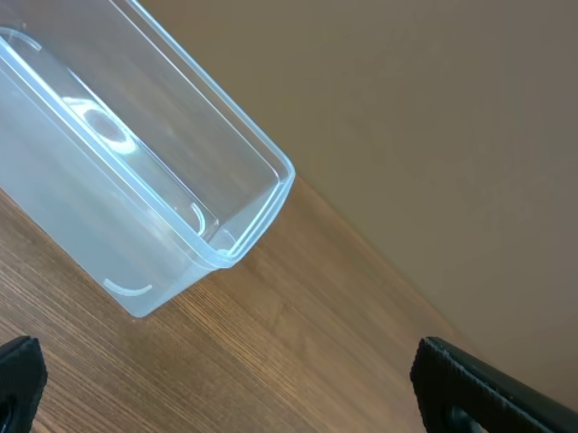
What is the Euclidean distance from the gripper fingertips to the container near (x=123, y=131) (cm)? Return JSON.
Answer:
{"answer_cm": 33.6}
